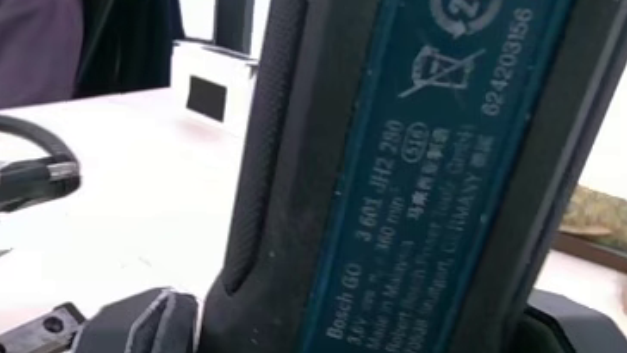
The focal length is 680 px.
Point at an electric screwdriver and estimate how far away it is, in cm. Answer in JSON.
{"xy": [459, 12], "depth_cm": 5.9}
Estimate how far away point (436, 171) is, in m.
0.06
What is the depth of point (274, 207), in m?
0.07
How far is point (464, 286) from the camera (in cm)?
6.7
